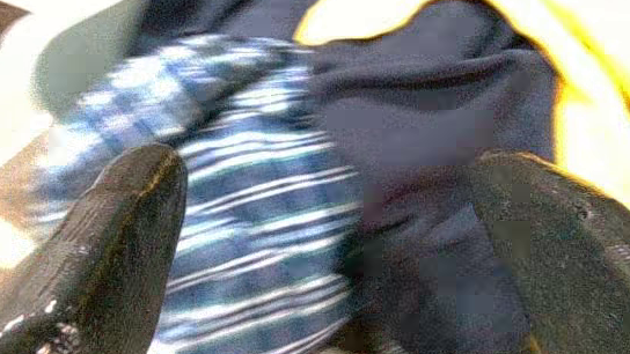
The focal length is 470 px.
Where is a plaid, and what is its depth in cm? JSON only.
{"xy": [257, 296], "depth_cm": 17.4}
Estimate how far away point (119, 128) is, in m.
0.183
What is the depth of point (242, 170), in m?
0.186
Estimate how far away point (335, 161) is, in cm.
18.6
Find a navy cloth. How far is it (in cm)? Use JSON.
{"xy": [432, 94], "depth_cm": 17.4}
